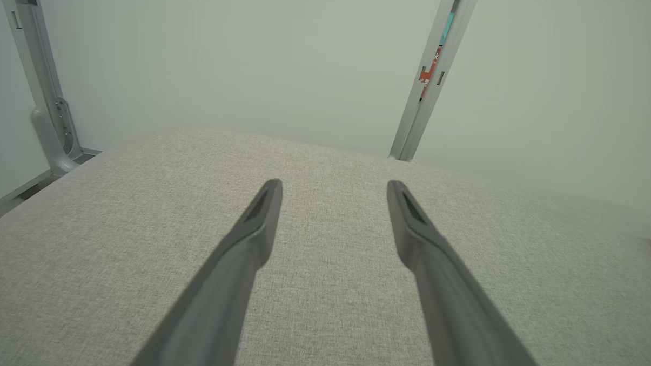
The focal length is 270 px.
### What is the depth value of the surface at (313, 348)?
0.185 metres.

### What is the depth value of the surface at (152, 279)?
0.206 metres.

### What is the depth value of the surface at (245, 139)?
0.443 metres.

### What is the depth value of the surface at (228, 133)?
0.455 metres.

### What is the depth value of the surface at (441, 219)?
0.327 metres.

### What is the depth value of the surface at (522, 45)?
0.620 metres.

